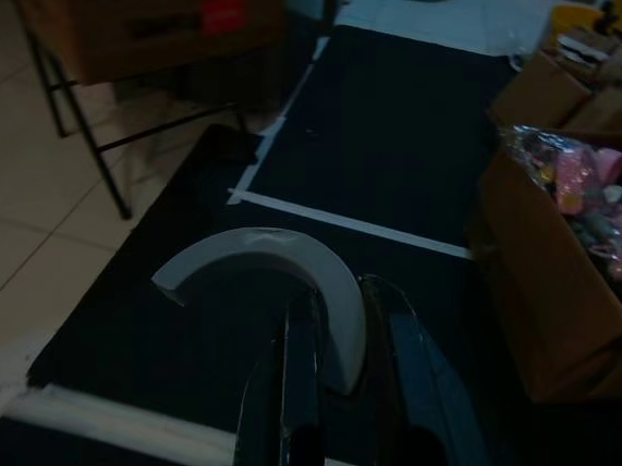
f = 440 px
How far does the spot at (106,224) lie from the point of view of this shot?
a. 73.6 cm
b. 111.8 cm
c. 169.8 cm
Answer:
b
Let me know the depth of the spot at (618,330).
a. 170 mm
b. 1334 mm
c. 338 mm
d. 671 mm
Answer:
d
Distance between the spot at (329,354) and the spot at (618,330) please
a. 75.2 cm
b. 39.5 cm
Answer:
a
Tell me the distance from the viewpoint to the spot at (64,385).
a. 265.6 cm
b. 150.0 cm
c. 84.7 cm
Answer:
c
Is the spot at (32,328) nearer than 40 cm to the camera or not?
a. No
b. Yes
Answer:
a
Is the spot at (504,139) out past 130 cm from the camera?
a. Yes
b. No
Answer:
b
